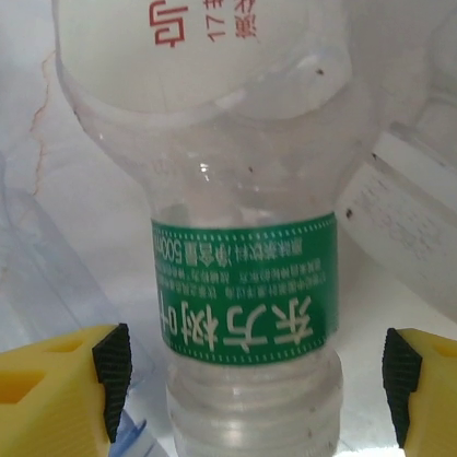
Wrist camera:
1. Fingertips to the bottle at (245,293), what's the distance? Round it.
around 0.02 m
